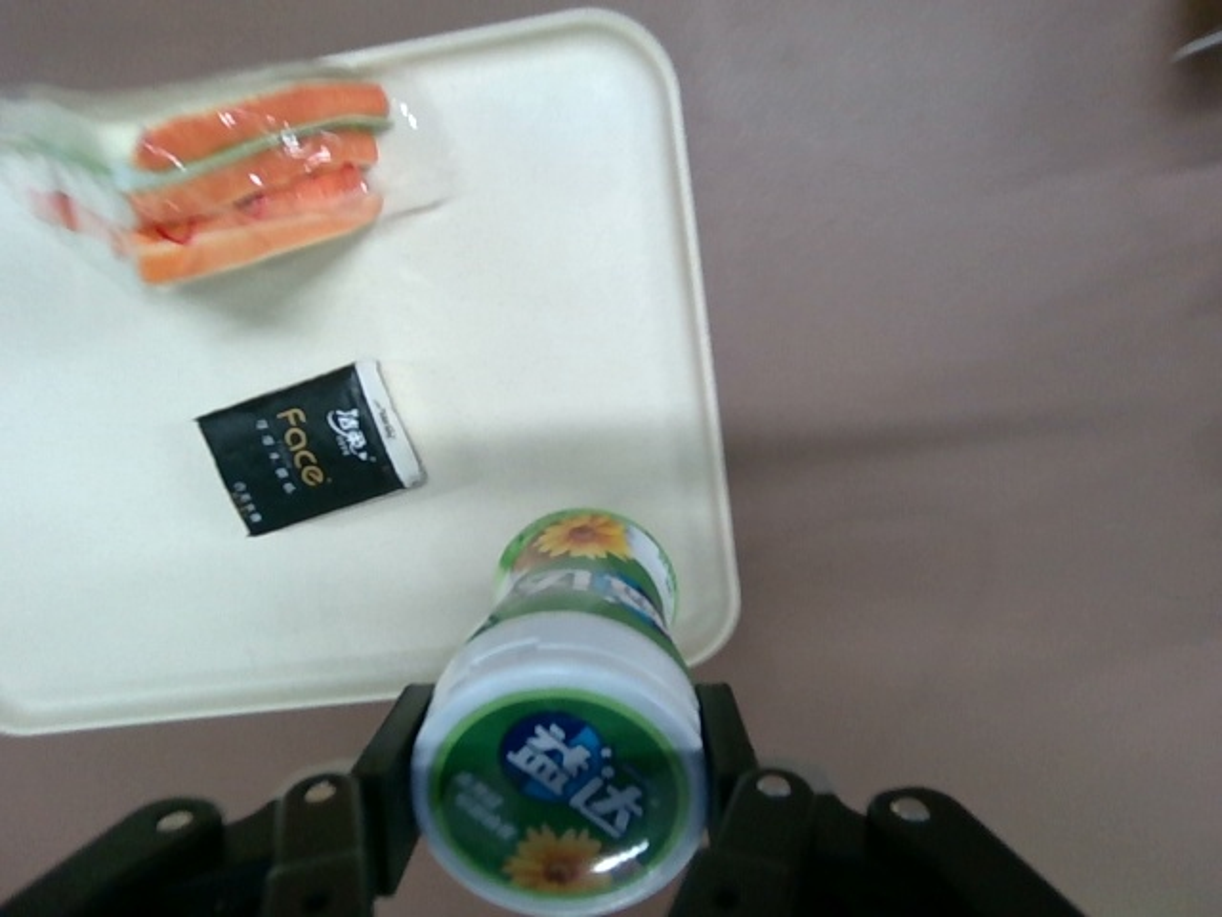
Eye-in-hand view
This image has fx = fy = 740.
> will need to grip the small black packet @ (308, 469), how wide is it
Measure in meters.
0.073m
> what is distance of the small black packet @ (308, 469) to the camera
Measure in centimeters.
29.5cm
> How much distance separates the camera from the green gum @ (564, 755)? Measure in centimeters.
12.6cm
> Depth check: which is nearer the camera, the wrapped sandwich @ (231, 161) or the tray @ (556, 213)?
the wrapped sandwich
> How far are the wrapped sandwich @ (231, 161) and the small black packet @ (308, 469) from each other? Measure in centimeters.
11.9cm
